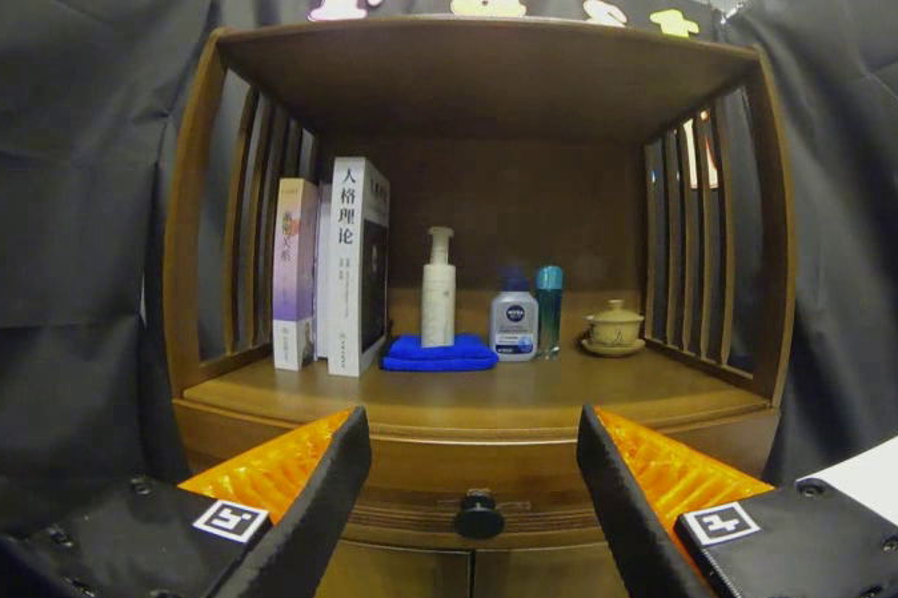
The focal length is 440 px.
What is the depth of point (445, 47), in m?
0.393
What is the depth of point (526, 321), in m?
0.540
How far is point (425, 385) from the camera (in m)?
0.419
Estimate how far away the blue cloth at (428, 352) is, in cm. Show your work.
Real size: about 12.3 cm
Edge pixels: (387, 352), (493, 352)
Size in pixels = 493 - 387 = 106 px
Distance = focal length * real size / size in pixels = 440 * 12.3 / 106 = 51.1 cm
